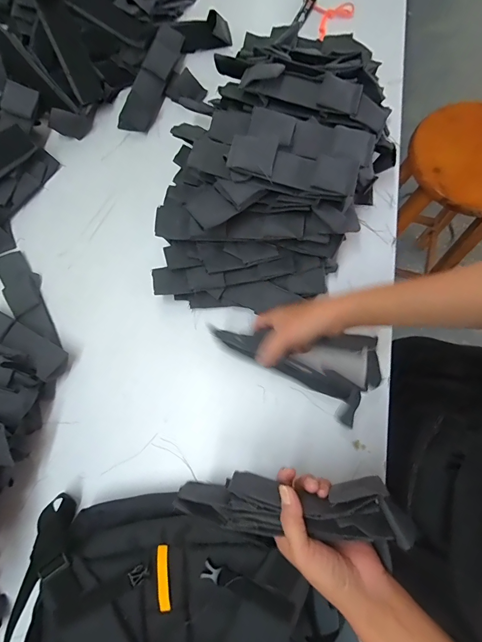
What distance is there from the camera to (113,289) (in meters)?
0.54

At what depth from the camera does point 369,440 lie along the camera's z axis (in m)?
0.48

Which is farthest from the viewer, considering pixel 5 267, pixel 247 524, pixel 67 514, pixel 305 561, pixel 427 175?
pixel 427 175

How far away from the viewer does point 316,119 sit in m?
0.45

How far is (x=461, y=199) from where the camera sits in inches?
30.01

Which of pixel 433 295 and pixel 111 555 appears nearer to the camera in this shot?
pixel 433 295

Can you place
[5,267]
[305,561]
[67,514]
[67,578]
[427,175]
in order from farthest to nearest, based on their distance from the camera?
[427,175] > [5,267] > [67,514] > [67,578] > [305,561]

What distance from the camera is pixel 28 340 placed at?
0.49 metres

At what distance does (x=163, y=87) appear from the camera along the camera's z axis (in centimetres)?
63.2

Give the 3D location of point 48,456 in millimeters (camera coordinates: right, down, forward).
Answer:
(-261, 183, 475)

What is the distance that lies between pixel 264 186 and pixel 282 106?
0.12 m

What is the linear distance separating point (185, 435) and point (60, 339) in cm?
23.5

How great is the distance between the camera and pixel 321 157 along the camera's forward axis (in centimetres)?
41.4

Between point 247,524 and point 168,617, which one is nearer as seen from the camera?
point 247,524

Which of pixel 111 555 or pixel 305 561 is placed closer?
pixel 305 561

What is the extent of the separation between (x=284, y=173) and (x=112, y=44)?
0.47 meters

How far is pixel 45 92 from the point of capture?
0.60 metres

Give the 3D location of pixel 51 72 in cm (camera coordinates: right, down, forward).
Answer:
(-33.3, -43.7, 61.6)

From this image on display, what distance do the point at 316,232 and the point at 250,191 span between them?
0.10m

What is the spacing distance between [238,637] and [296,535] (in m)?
0.16

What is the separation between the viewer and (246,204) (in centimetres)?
42.3

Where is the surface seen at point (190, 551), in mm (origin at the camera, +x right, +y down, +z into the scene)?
(-56, 254, 386)

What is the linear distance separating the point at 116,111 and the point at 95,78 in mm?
57
